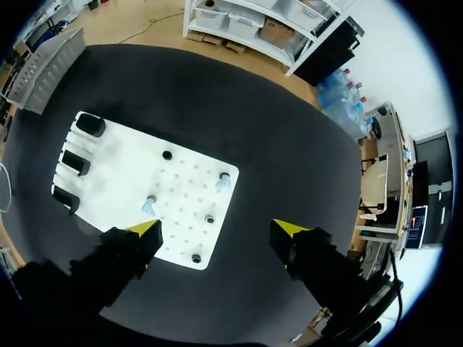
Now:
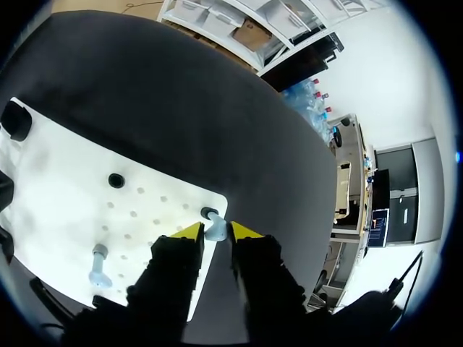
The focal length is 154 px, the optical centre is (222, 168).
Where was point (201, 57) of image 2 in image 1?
[218, 73]
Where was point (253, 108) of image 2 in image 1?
[262, 105]
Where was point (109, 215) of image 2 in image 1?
[161, 176]
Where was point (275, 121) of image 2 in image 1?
[284, 113]
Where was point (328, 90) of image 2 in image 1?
[359, 79]
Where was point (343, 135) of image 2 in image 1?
[382, 125]
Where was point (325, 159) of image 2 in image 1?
[343, 145]
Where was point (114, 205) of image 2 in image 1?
[165, 170]
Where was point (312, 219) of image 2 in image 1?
[328, 199]
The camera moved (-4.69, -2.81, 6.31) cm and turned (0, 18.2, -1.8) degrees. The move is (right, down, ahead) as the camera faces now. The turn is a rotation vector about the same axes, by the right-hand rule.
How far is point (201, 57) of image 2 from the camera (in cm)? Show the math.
Match in image 1: (218, 73)
Lens distortion: too large to triangulate
Estimated depth ≈ 15.3 cm
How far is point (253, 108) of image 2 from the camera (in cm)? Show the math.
Match in image 1: (262, 105)
Lens distortion: too large to triangulate
Estimated depth ≈ 18.6 cm
